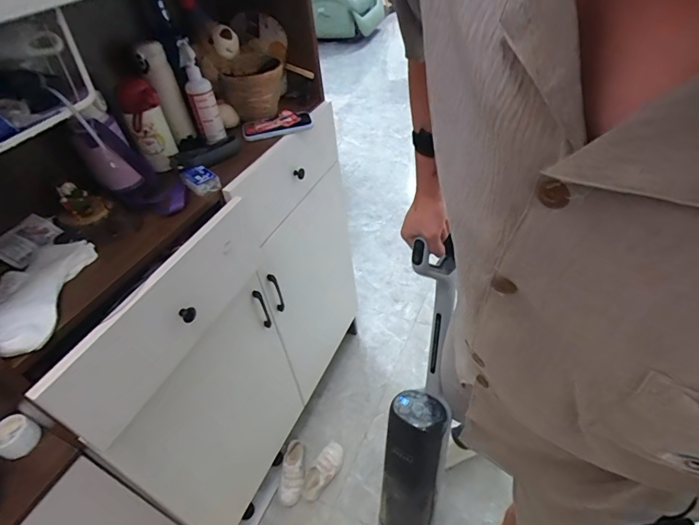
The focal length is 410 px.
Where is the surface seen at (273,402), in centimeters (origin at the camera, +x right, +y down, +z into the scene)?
(-22.3, 41.1, 120.2)

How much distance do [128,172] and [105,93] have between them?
15.0 cm

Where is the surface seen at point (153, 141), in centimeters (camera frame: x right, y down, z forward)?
(-40.3, -24.9, 84.1)

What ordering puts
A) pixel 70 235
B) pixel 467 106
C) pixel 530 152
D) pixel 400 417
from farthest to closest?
pixel 400 417, pixel 70 235, pixel 467 106, pixel 530 152

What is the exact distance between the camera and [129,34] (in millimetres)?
887

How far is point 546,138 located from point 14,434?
102.7cm

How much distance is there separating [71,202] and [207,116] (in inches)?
13.12

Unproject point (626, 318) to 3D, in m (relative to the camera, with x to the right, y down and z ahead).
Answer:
(0.143, 0.029, 0.212)

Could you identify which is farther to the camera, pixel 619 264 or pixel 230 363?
pixel 230 363

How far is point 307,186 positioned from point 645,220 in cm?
94.4

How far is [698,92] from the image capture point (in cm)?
15.0

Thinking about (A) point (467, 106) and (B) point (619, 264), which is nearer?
(B) point (619, 264)

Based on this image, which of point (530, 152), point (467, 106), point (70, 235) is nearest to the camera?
point (530, 152)

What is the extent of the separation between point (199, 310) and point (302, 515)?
0.916 m

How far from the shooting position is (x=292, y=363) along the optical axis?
124.7cm

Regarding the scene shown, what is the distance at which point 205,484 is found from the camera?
101.7cm

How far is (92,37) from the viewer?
0.748m

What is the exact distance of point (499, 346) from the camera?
0.337m

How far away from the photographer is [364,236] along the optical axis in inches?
89.44

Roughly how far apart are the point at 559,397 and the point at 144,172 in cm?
85.2

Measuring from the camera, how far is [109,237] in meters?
0.725

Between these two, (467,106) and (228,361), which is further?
(228,361)

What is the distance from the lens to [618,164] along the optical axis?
180 millimetres
